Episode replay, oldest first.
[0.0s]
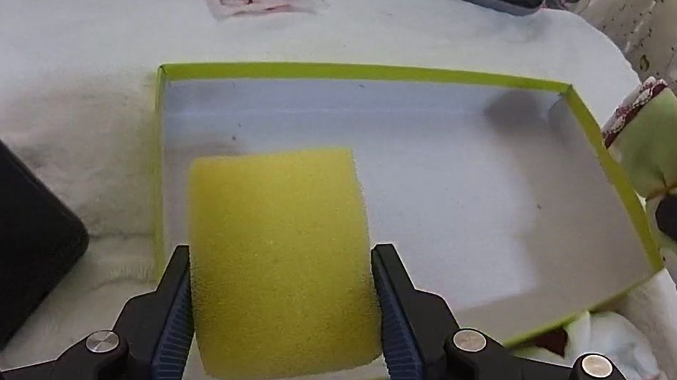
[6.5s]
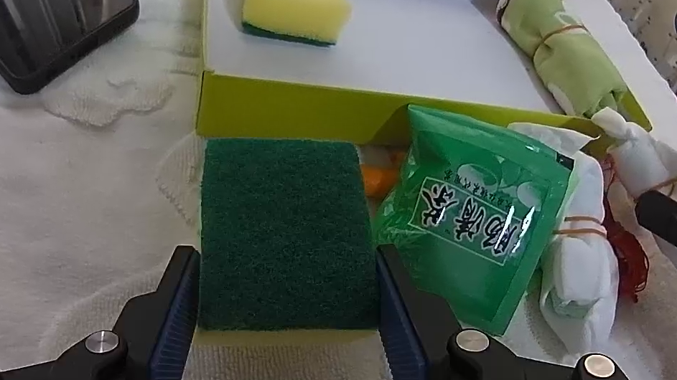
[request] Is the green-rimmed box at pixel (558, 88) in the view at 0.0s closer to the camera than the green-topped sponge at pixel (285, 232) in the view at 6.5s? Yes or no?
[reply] No.
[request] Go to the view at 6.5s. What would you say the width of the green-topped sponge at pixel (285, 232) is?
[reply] 0.044 m.
